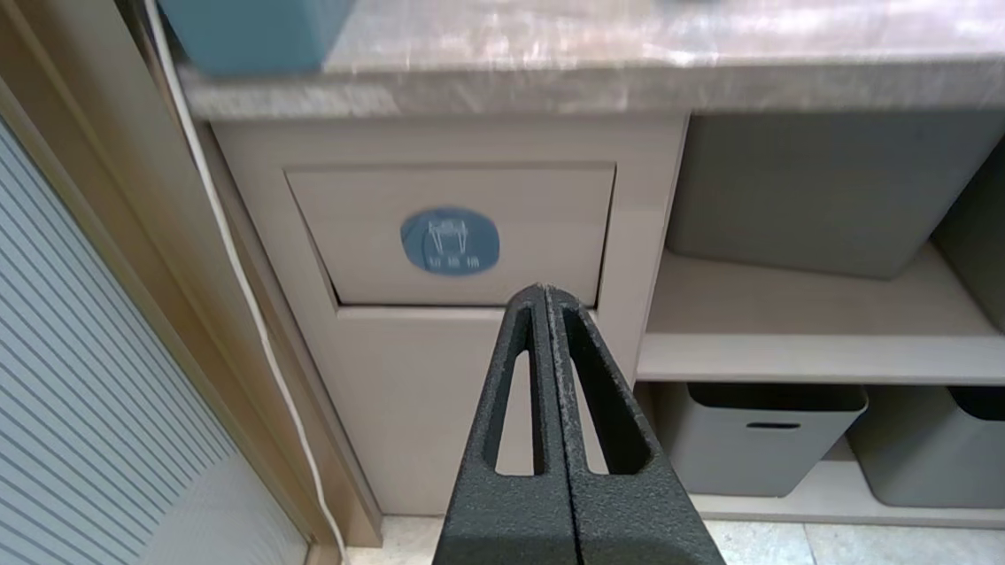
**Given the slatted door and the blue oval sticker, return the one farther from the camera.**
blue oval sticker

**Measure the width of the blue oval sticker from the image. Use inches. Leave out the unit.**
4

